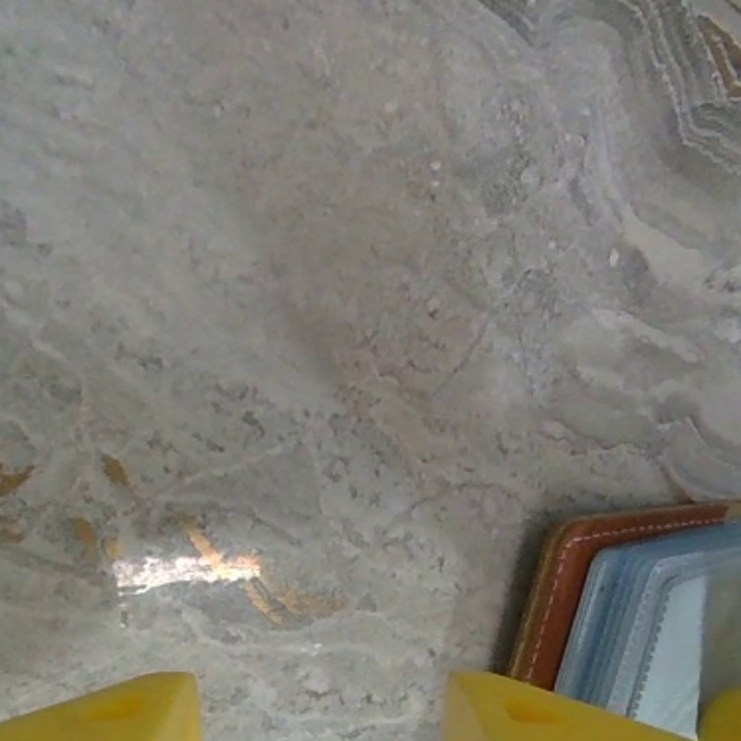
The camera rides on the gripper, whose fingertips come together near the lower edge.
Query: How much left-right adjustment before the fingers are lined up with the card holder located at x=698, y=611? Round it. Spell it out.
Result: seven centimetres right
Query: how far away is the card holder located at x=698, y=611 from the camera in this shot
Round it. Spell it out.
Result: fifteen centimetres
